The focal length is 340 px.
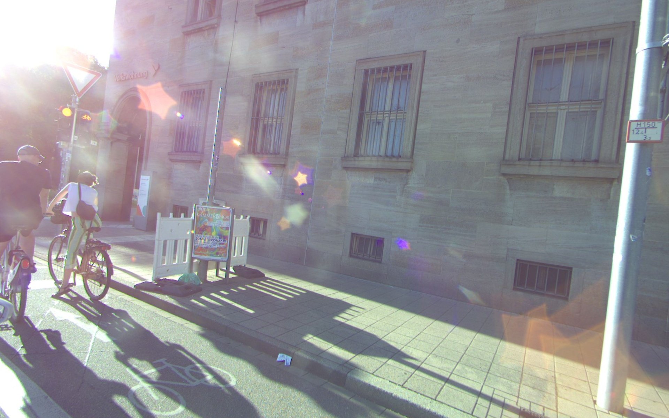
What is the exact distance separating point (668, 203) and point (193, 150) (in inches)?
441

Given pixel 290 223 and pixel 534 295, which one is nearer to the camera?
pixel 534 295

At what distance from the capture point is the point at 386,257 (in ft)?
24.0

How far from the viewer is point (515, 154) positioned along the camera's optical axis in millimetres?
6135

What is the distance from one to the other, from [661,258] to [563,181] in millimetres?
1662

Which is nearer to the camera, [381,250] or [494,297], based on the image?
[494,297]

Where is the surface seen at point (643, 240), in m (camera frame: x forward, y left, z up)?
(3.06, -2.74, -0.19)

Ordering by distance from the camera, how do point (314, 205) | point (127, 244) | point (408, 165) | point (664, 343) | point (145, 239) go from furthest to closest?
point (145, 239) → point (127, 244) → point (314, 205) → point (408, 165) → point (664, 343)

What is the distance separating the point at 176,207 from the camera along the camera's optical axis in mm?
11324

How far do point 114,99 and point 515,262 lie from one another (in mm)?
15072

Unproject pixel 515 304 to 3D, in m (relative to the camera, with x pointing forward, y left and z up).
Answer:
(6.01, -3.14, -1.45)

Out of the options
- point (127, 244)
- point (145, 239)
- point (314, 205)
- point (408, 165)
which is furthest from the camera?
point (145, 239)

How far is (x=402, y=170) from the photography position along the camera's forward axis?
7.15 m

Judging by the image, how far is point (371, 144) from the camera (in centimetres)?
801

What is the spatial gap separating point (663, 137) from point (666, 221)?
9.47ft

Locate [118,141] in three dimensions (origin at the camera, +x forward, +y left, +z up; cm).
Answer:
(1378, 873, 294)

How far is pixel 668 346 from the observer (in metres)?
4.95

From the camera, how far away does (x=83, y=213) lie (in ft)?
15.3

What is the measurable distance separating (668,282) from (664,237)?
0.64 m

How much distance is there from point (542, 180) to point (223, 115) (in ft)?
18.3

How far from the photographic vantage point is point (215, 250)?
19.0 feet

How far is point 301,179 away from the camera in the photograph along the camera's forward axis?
8.59 meters

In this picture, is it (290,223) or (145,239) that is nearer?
(290,223)
